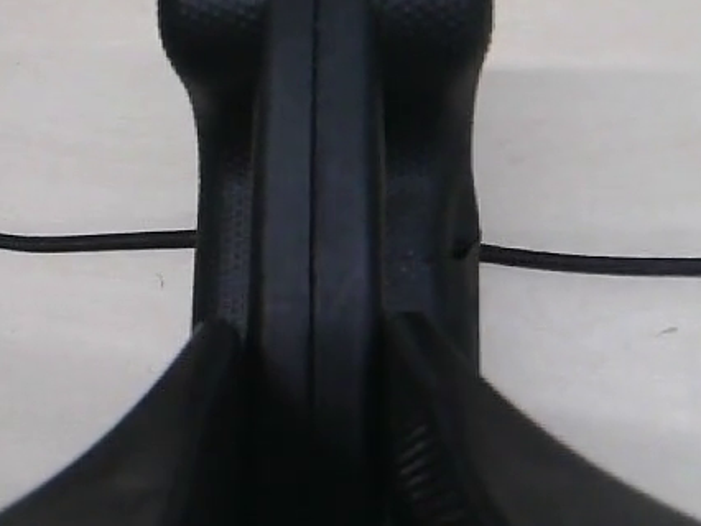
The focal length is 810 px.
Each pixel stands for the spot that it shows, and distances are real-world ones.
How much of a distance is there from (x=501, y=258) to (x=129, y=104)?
0.597ft

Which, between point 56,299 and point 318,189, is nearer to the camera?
point 318,189

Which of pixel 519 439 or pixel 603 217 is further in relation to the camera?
pixel 603 217

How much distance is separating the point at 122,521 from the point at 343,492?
48 millimetres

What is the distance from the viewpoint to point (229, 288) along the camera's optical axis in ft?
0.47

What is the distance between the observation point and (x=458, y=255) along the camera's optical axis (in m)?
0.16

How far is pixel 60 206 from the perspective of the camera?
36.4cm

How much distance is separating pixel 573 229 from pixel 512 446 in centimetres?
26.1

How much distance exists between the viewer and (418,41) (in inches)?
4.97

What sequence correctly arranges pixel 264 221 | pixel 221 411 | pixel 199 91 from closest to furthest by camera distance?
1. pixel 221 411
2. pixel 264 221
3. pixel 199 91

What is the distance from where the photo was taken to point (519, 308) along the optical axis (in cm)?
32.9

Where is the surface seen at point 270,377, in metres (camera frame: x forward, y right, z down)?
(0.112, -0.011, 0.016)

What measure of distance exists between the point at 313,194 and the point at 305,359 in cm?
2.3

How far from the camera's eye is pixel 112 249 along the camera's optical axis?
0.36m

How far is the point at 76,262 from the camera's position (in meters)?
0.36

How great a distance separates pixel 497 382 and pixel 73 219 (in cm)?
19.7

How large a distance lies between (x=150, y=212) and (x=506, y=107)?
0.16 m

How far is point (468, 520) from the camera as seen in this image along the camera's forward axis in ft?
0.24

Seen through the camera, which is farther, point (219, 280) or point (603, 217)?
point (603, 217)

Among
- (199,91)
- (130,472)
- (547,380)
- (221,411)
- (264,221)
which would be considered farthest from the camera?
(547,380)

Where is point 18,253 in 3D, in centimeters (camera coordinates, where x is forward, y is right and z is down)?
(36.3, -15.2, -0.4)

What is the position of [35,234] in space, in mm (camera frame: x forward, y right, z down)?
(364, -145, -13)

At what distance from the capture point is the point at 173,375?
97mm
